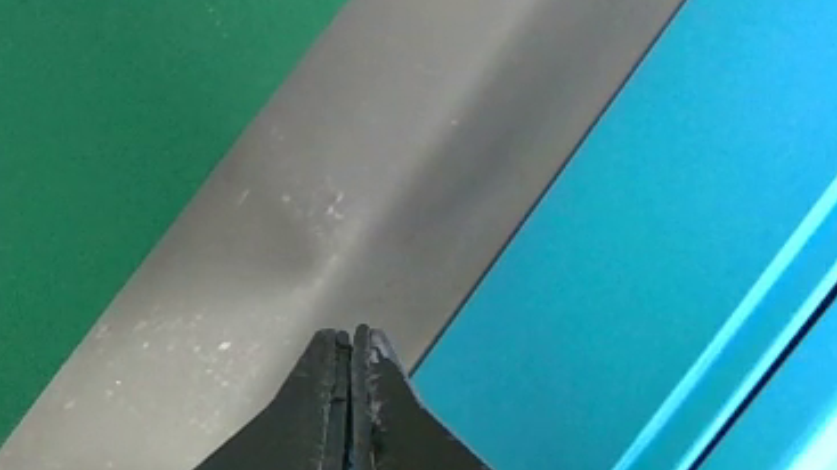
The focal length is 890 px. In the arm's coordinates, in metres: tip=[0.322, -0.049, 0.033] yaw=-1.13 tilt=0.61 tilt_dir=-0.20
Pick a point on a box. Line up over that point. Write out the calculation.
Box: pixel (746, 190)
Going straight down, the gripper lands at: (312, 303)
Error right in the picture ≈ 0.058 m
Error up in the picture ≈ 0.028 m
Picture right, in the arm's axes = (cos(yaw), sin(yaw)) = (cos(-1.13), sin(-1.13)) = (0.427, -0.904)
Picture up, in the arm's axes = (-sin(yaw), cos(yaw)) = (0.904, 0.427)
Move = error right × picture right + error up × picture up = 0.058 × (0.427, -0.904) + 0.028 × (0.904, 0.427) = (0.050, -0.040) m
Goal = tip + move = (0.322, -0.049) + (0.050, -0.040) = (0.372, -0.089) m
Length of the move = √(0.050² + (-0.040)²) = 0.064 m
Already lined up (within 0.02 m)? 0.064 ≥ 0.02, so no
